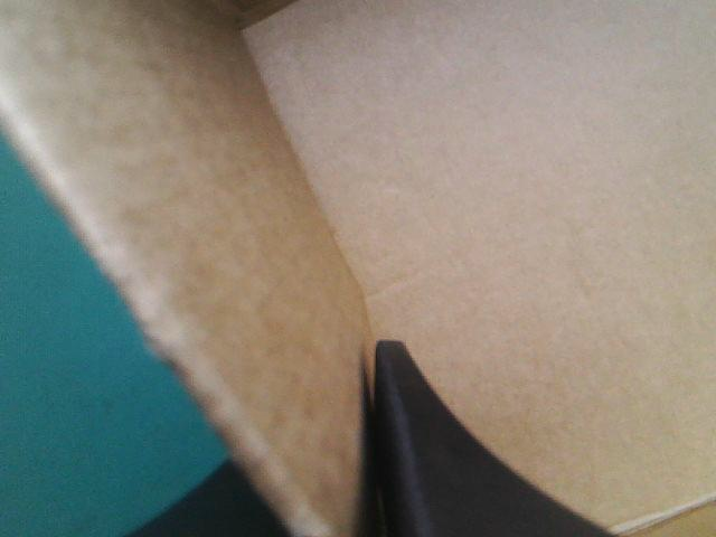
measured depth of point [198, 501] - 6.5 centimetres.
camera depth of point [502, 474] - 7.0 centimetres.
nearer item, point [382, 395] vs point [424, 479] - Point [424, 479].
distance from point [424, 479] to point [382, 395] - 2.8 centimetres.
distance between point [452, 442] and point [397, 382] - 2.0 centimetres.
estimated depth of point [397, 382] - 9.7 centimetres.
